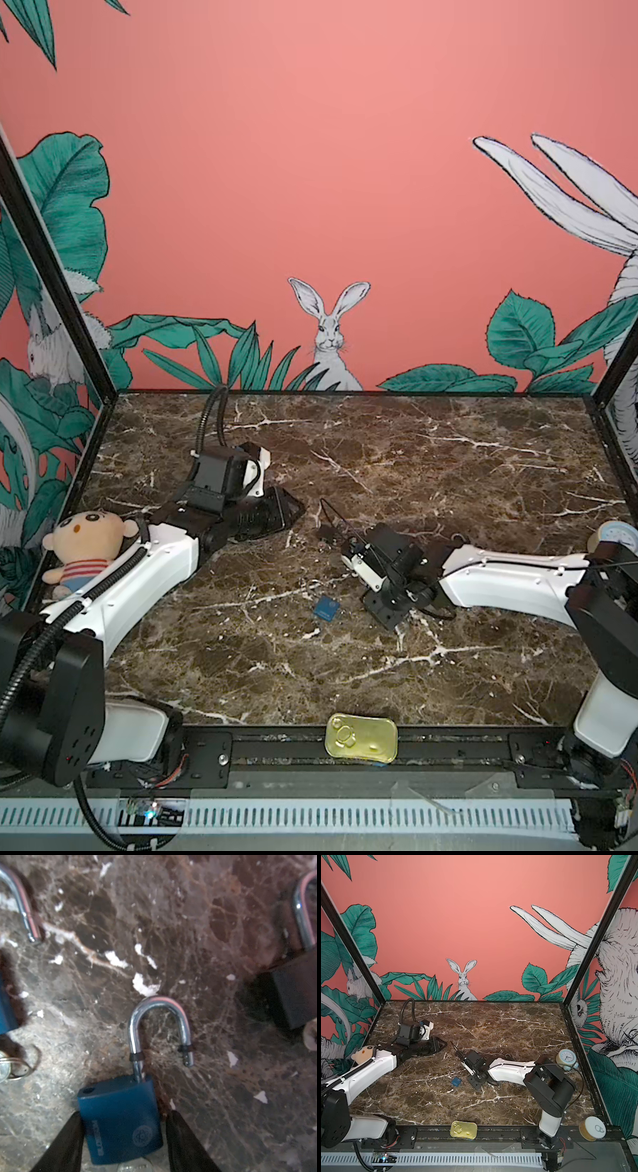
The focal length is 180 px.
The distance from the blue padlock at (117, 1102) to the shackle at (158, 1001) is 2.0 in.
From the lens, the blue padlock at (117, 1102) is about 3.1 in away.
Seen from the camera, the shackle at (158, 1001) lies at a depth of 3.6 in.
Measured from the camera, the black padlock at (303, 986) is 3.8 in away.
